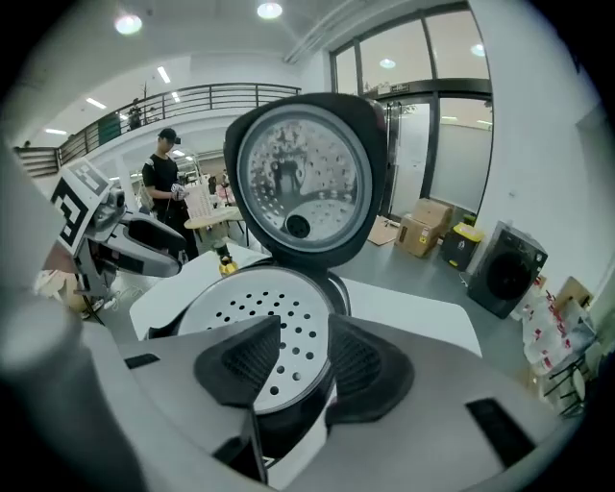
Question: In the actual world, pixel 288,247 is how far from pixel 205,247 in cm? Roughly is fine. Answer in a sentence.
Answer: The direct distance between pixel 288,247 and pixel 205,247 works out to 248 centimeters.

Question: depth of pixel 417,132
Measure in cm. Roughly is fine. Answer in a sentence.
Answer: In camera coordinates, pixel 417,132 has a depth of 171 centimeters.

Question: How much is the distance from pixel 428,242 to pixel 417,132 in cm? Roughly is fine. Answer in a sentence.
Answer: The estimated distance from pixel 417,132 to pixel 428,242 is 188 centimeters.

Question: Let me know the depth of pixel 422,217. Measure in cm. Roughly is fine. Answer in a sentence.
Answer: In this image, the depth of pixel 422,217 is roughly 171 centimeters.

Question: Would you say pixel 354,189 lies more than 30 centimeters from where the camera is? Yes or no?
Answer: no

